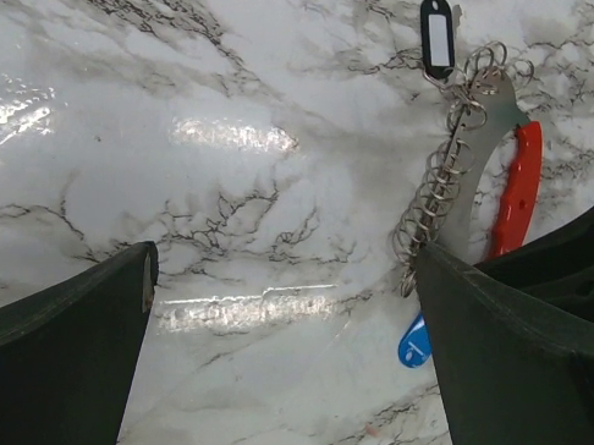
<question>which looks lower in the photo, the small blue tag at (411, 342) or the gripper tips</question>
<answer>In the photo, the small blue tag at (411, 342) appears lower than the gripper tips.</answer>
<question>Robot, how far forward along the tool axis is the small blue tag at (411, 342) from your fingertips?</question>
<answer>The forward offset of the small blue tag at (411, 342) from the gripper's fingertips along the gripper's axis is 3.3cm.</answer>
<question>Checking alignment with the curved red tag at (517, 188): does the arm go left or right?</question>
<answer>Aligning the TCP with the curved red tag at (517, 188) requires a shift to the right.</answer>
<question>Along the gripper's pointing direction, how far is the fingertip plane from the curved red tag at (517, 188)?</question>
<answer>The along-axis distance from the fingertips to the curved red tag at (517, 188) works out to 12.5cm.</answer>
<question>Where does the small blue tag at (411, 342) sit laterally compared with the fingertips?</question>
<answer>Seen from the wrist camera, the small blue tag at (411, 342) is offset from the fingertips by 7.0cm to the right.</answer>
